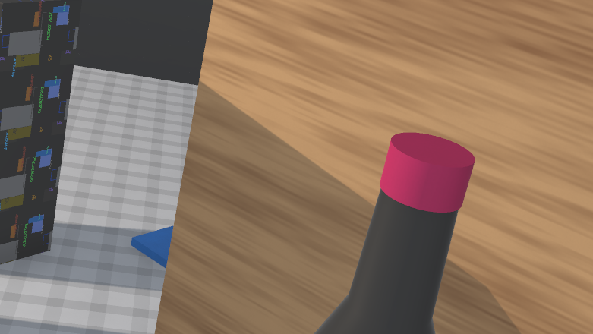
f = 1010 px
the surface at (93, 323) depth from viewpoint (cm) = 75.2
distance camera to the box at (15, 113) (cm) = 75.2
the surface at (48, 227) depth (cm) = 82.6
